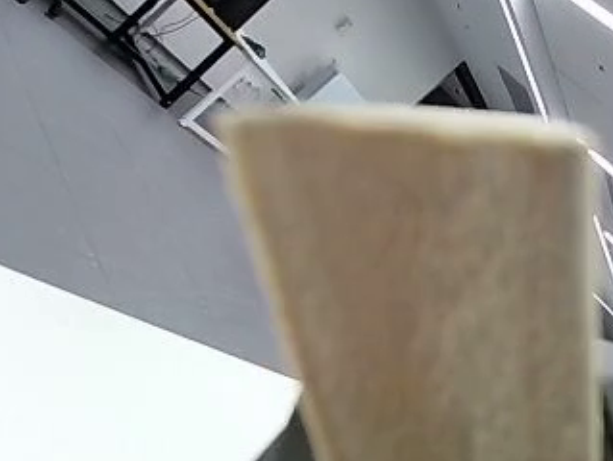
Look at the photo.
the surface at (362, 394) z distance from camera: 0.05 metres.
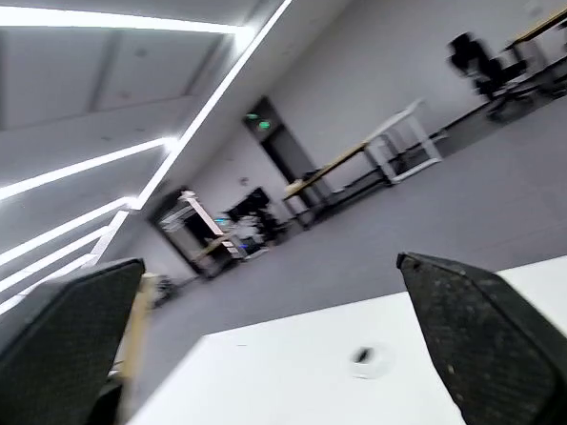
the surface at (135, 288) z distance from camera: 0.09 metres.
